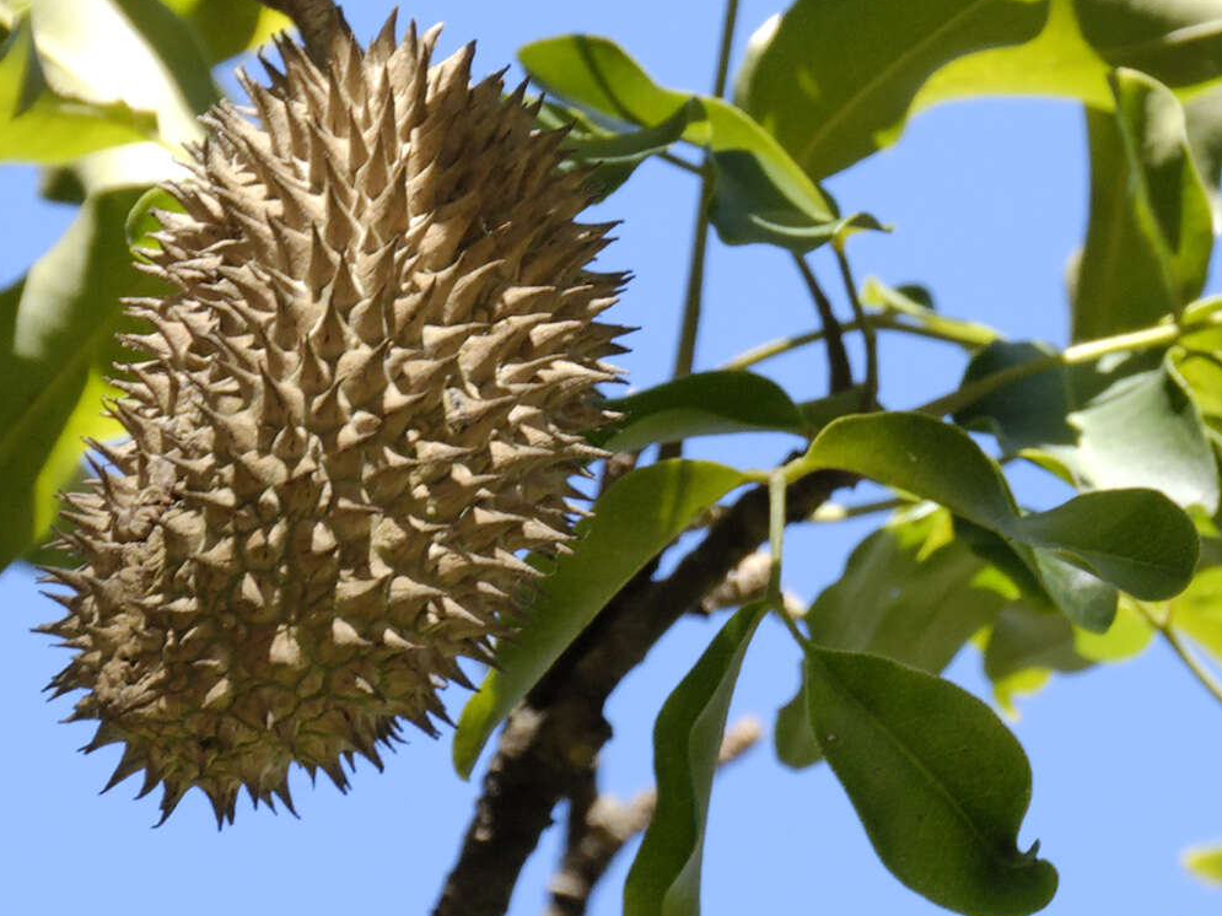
Operator: Can the hand, opened 5 in, get around the spiky fruit seen at (330,426)?
A: No
B: Yes
Robot: B
Operator: length the spiky fruit seen at (330,426) please
A: 1.4 in
B: 8.4 in
C: 2.6 in
D: 4.6 in
Robot: D
Operator: Find the distance between the spiky fruit seen at (330,426) and the camera.
A: 90.2 in
B: 20.0 in
C: 42.5 in
Robot: B
